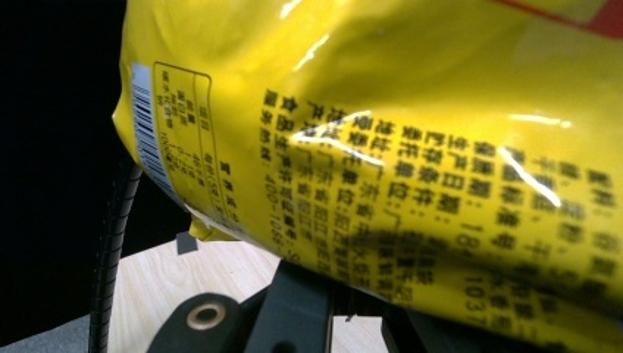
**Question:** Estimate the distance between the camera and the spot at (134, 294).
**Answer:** 29.9 centimeters.

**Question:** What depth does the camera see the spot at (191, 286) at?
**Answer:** 30.4 centimeters.

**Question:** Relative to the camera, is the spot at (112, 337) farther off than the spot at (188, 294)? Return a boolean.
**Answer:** False

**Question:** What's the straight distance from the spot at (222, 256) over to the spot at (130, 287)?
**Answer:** 9.1 centimeters.

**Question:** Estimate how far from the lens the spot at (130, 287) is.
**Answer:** 30.9 centimeters.

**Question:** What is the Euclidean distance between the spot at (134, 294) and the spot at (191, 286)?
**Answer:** 5.3 centimeters.

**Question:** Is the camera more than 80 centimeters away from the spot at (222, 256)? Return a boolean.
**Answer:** False

